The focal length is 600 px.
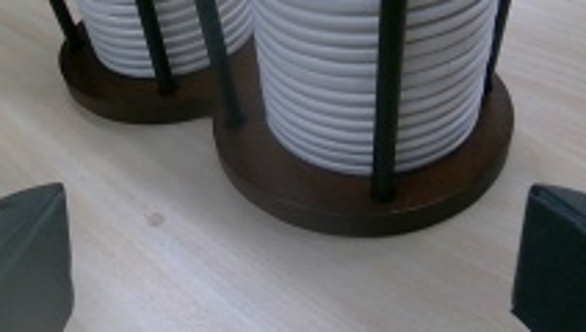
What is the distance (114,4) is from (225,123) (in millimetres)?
62

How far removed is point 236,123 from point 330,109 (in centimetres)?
5.0

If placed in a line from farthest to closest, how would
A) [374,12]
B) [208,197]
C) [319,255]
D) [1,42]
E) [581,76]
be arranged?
[1,42]
[581,76]
[208,197]
[319,255]
[374,12]

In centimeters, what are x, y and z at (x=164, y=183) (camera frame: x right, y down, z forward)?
(-4.8, 0.7, 21.9)

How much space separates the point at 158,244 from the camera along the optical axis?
0.20 meters

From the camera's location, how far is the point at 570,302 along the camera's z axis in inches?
3.41

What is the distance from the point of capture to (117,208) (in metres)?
0.21

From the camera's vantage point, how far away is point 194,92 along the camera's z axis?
9.39 inches

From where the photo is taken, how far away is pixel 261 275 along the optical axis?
18.6cm

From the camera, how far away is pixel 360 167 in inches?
7.66

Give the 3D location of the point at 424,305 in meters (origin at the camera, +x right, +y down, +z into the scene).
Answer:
(0.037, 0.040, 0.173)

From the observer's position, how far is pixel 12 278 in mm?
72

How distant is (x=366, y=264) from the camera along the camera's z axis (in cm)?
18.6

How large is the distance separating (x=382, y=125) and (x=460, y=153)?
45 millimetres

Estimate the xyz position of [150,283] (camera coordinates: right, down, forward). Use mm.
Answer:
(-45, 37, 187)

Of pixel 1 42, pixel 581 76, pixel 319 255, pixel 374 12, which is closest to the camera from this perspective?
pixel 374 12

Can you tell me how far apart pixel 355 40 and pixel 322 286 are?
7.2cm

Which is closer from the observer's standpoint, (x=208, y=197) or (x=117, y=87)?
(x=208, y=197)

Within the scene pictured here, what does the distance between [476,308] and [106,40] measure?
170mm

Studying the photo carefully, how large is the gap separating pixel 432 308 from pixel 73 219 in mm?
126

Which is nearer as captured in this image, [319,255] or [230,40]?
[319,255]

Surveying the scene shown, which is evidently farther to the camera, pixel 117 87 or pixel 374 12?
pixel 117 87

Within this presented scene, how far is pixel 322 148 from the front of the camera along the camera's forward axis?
19.4cm
